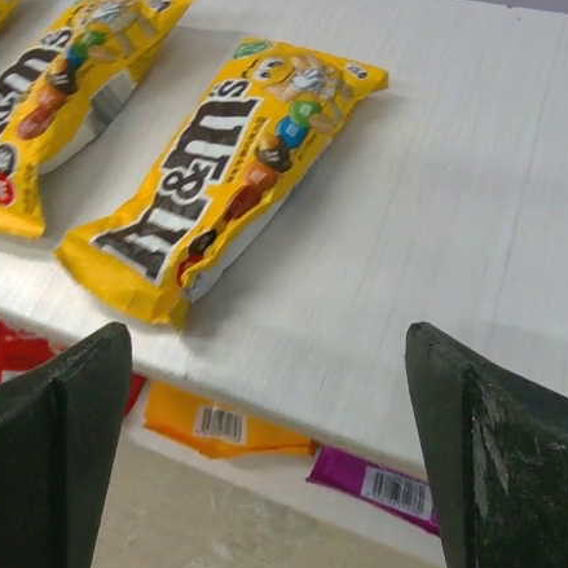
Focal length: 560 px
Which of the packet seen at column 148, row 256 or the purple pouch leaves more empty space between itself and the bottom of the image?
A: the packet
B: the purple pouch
A
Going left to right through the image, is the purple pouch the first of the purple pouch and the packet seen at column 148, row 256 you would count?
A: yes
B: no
B
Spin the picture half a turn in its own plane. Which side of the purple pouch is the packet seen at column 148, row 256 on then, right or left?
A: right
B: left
A
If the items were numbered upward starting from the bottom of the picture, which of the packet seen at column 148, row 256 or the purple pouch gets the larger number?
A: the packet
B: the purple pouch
A
